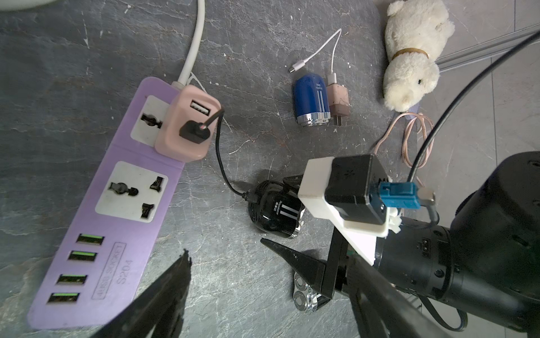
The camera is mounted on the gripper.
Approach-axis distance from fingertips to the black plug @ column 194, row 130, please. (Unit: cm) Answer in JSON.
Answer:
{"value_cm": 4.4}
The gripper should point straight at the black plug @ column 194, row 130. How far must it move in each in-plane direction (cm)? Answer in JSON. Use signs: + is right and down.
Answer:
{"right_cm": -4.4, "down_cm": -5.3}
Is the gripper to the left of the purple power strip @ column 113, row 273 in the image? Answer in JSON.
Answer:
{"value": false}
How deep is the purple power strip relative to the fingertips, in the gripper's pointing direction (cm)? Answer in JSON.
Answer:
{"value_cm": 1.7}
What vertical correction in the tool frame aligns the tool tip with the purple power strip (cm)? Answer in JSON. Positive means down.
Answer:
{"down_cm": 2.9}
